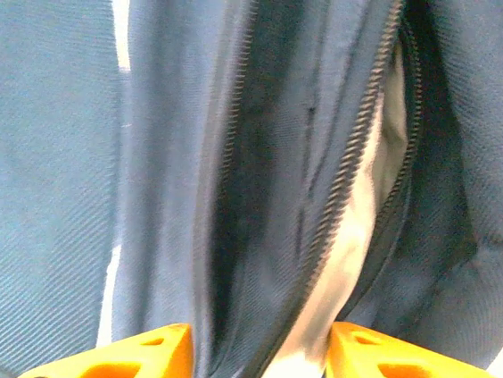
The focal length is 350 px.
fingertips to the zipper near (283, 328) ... 2 cm
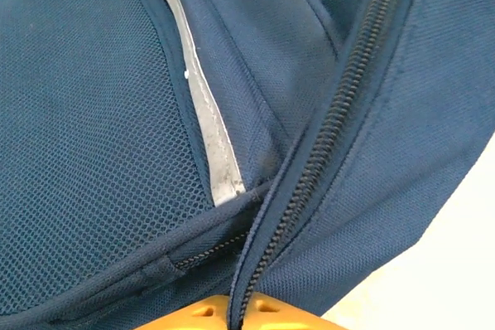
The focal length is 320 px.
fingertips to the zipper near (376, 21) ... 9 cm
